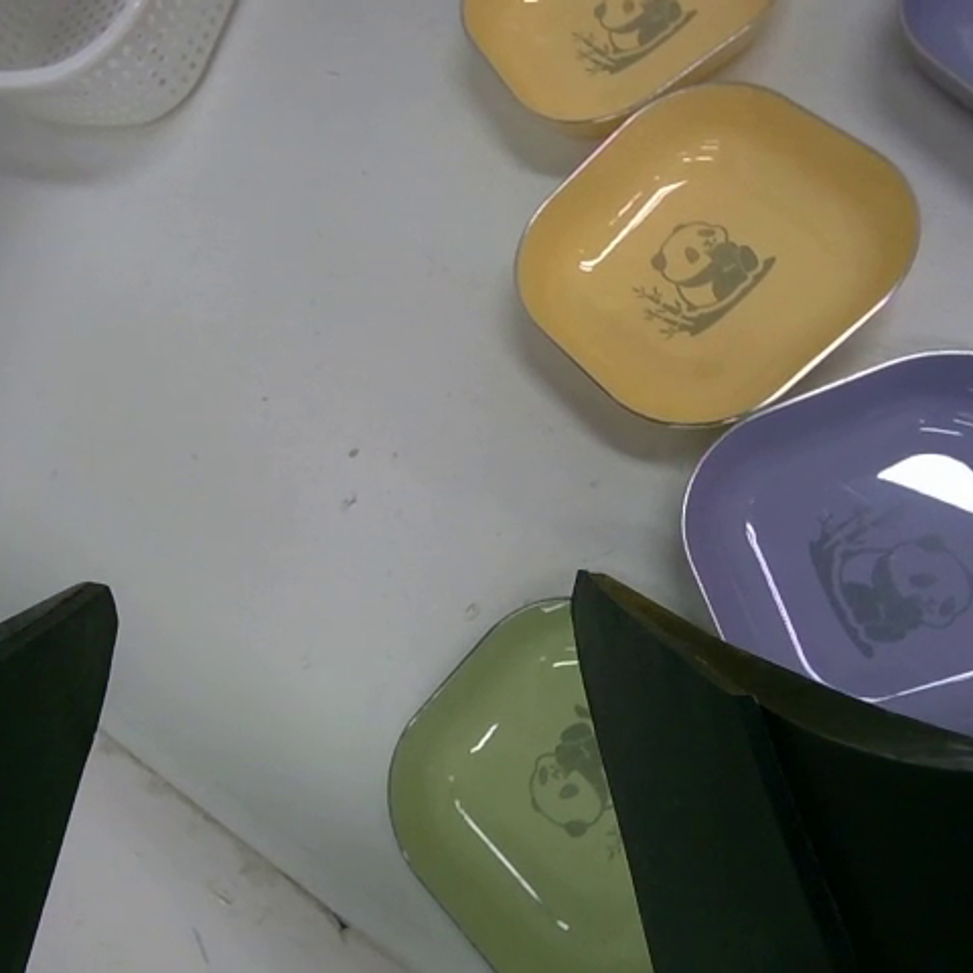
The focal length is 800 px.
Input: Answer right or left: which side of the gripper is the light green plate at pixel (499, 795) on in the image?
Output: Right
Input: Hey, can you tell whether the lavender plate at pixel (850, 515) is left or right of the gripper in this picture?
Output: Right
Input: Should the lavender plate at pixel (850, 515) go down or up in the frame in order to reach the light green plate at pixel (499, 795)?
Output: Down
